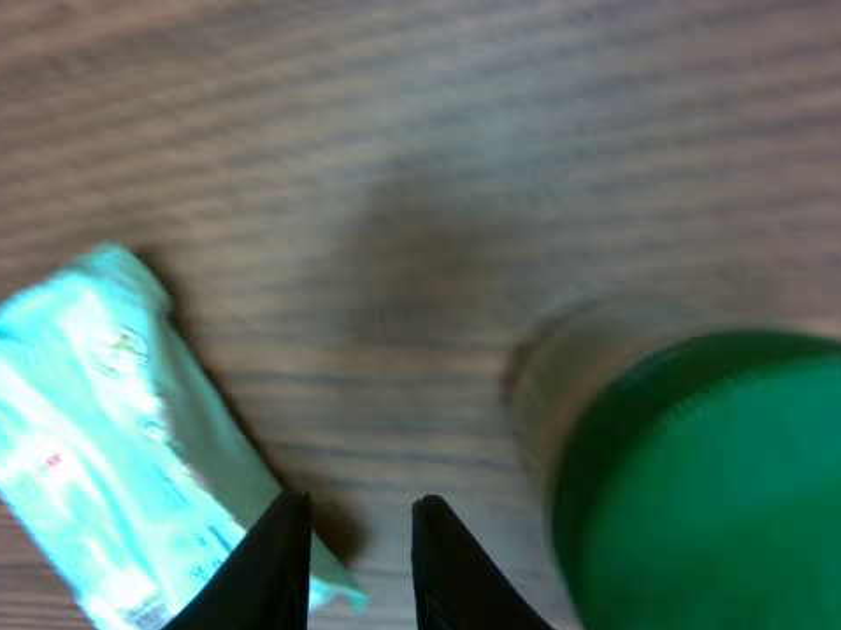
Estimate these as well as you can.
closer to gripper tips (the teal packet at (69, 392), the green lid at (745, 490)): The green lid
